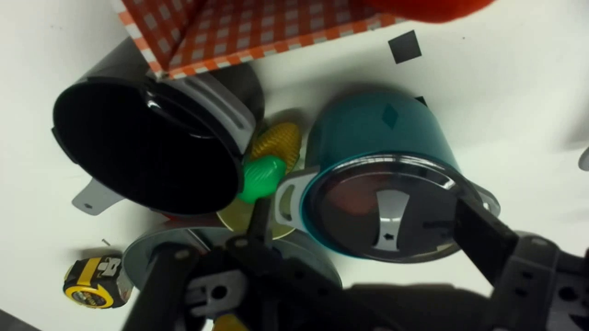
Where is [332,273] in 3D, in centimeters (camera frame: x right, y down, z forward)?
(4.1, 11.9, 37.5)

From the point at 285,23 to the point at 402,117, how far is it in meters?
0.117

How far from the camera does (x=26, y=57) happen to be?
259 millimetres

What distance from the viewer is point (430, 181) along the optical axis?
0.195 metres

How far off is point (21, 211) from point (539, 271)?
488 millimetres

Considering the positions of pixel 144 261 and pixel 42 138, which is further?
pixel 144 261

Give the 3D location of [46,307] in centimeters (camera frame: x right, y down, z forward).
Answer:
(-42.4, 24.1, 57.5)

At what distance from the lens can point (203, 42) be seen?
147 mm

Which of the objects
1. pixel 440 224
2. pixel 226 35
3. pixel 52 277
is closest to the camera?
pixel 226 35

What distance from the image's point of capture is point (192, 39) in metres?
0.151

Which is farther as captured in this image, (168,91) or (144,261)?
(144,261)

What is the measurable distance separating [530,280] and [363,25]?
0.098 m

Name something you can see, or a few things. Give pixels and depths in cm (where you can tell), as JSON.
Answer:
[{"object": "dark glass lid", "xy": [349, 197]}, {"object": "blue pot", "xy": [377, 124], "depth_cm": 21.8}]

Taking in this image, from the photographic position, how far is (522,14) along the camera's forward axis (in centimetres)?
21.6

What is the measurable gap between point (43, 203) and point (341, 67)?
0.361 metres

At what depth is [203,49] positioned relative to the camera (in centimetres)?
14.5

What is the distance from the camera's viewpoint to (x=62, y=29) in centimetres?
24.2

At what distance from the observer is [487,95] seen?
25.7 centimetres
